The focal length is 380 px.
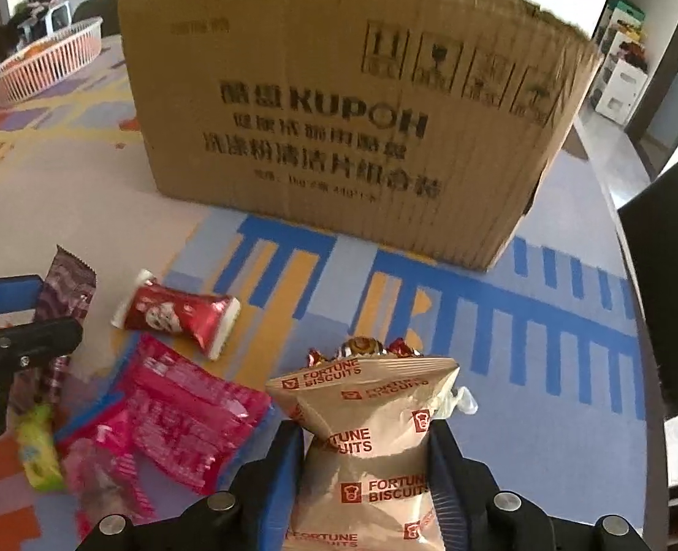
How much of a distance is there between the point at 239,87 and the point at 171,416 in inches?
6.08

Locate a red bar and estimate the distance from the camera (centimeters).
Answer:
(176, 316), 17.0 centimeters

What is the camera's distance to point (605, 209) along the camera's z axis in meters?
0.291

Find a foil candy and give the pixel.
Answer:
[358, 349]

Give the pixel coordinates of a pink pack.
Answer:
(185, 418)

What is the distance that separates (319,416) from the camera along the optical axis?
4.08 inches

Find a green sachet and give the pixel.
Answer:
[36, 444]

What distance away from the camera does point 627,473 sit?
0.144 meters

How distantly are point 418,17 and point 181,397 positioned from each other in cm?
18.1

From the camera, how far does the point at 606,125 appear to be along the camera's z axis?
7.968 ft

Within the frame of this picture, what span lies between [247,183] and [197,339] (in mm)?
98

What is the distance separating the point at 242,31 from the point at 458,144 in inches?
4.37

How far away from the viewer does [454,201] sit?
0.608 feet

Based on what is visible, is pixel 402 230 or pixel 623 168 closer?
pixel 402 230

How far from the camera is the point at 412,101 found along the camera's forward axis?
0.150 m

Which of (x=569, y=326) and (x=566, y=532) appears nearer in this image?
(x=566, y=532)

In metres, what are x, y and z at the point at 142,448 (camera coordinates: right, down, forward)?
(-0.084, 0.069, 0.131)

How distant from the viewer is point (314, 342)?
0.187 m

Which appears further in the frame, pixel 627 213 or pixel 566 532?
pixel 627 213

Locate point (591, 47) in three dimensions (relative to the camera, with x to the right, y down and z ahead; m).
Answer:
(0.094, -0.094, 0.103)

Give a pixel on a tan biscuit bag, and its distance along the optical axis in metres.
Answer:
(369, 458), 0.095 metres

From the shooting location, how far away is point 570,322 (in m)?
0.205
